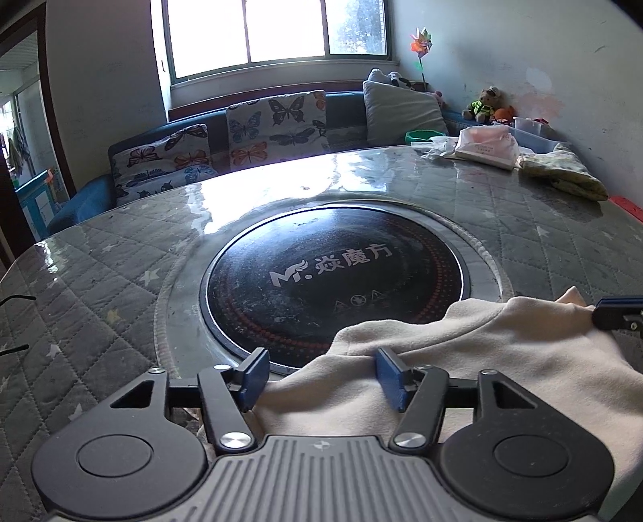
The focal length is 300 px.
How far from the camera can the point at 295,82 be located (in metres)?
2.050

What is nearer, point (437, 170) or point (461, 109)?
point (437, 170)

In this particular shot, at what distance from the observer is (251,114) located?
1.462m

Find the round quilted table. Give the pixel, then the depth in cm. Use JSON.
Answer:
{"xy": [121, 260], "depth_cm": 29.6}

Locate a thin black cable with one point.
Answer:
[29,298]

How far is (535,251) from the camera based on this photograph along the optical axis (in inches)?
9.85

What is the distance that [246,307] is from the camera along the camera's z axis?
22.7 cm

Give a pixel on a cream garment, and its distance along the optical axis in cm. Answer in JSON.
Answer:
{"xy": [502, 353], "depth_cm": 14.7}

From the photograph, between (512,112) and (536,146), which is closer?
(536,146)

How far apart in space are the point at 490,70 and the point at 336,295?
83.48 inches

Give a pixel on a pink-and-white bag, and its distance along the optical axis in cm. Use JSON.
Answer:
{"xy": [486, 148], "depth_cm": 45.3}

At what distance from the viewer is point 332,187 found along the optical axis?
1.300 feet

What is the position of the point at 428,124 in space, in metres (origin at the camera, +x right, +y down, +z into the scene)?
(0.688, -1.041, 1.679)

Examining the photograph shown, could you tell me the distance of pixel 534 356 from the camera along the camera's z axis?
0.140 meters

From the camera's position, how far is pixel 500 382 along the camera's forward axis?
0.081 metres

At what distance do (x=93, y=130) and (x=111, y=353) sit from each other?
1.951 meters

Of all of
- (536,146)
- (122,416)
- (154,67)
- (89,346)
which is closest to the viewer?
(122,416)

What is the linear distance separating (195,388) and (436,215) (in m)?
0.305

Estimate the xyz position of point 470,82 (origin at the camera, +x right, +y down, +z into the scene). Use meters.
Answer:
(1.041, -1.419, 1.572)

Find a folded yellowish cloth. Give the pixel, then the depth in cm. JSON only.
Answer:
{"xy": [570, 177], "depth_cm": 36.4}

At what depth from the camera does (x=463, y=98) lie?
1698mm

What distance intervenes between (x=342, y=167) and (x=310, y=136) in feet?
4.312

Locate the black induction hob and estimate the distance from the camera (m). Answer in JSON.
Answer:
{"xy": [333, 281], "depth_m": 0.243}
